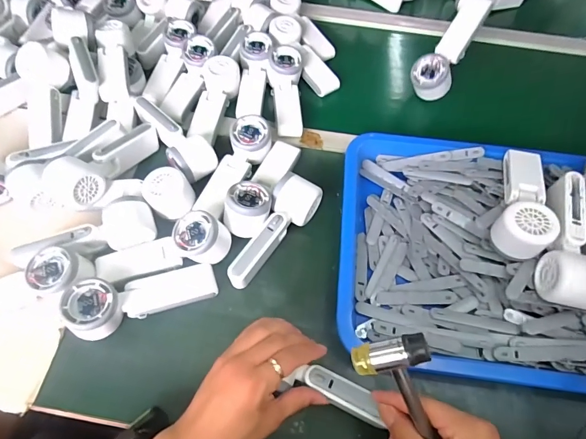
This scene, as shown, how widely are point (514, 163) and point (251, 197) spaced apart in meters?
0.356

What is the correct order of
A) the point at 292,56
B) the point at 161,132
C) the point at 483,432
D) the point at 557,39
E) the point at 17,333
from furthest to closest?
the point at 557,39 > the point at 292,56 > the point at 161,132 > the point at 17,333 > the point at 483,432

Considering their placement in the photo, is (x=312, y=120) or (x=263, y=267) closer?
(x=263, y=267)

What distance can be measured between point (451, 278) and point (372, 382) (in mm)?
163

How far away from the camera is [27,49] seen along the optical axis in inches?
20.32

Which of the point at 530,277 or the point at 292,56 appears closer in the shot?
the point at 530,277

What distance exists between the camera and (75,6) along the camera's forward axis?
0.675 metres

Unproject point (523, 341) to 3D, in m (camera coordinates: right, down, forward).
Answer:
(0.256, 0.136, 0.415)

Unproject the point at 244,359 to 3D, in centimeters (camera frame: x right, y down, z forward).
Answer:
(-4.5, 12.7, 33.0)

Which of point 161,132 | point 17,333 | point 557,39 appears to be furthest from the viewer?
point 557,39

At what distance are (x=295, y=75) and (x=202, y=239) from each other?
347 millimetres

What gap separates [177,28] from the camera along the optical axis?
632mm

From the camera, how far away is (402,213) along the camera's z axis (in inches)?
20.29

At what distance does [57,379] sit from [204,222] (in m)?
0.241

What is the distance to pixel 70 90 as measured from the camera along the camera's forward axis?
56.2cm

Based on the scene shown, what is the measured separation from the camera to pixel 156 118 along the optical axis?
0.526m

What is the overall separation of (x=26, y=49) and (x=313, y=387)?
601 millimetres

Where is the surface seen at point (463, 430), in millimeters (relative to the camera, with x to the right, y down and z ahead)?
(139, 173, 303)

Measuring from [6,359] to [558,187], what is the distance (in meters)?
0.702

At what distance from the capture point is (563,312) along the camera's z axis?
434 mm

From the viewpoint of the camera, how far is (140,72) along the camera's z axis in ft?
1.946

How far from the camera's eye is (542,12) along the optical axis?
885 mm
